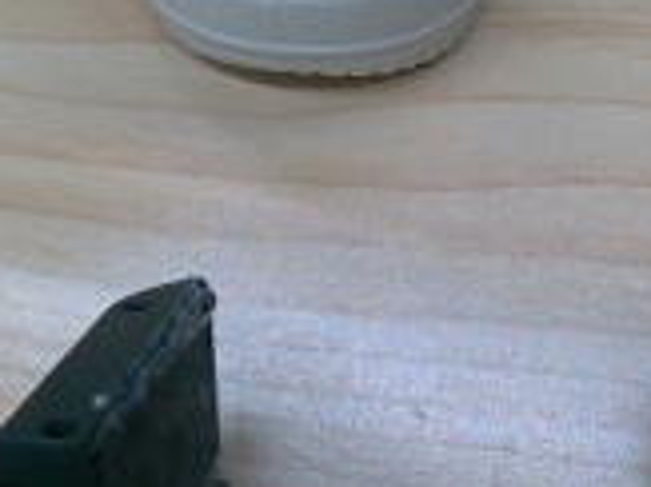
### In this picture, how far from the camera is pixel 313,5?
0.123 metres

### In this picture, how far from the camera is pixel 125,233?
0.125 metres

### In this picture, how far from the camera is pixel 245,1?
0.125 metres

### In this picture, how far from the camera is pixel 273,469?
0.105 metres

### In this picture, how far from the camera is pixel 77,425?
0.064 metres

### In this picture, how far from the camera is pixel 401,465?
0.104 metres

